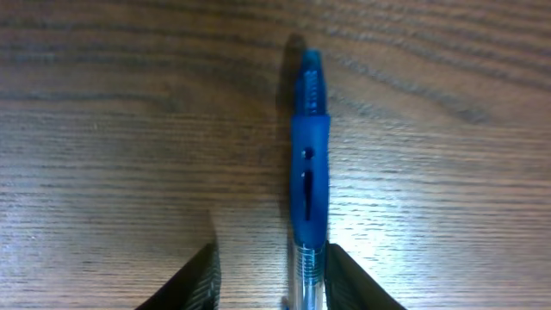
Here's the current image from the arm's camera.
Are my finger tips less than 10 centimeters off from the blue pen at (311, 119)?
yes
